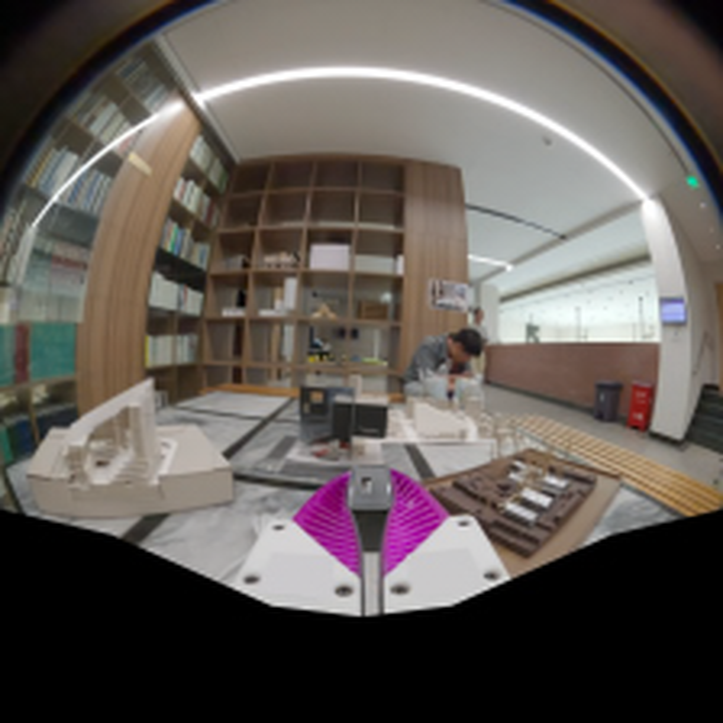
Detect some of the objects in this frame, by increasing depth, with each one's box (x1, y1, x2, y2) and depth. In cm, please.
- brown architectural model: [426, 449, 597, 558], 48.4 cm
- black box: [332, 394, 387, 442], 77.5 cm
- white architectural model: [413, 400, 468, 439], 116.8 cm
- wooden bookshelf: [145, 126, 236, 403], 217.6 cm
- wooden bookshelf: [203, 155, 468, 394], 285.5 cm
- white box: [310, 245, 349, 271], 297.9 cm

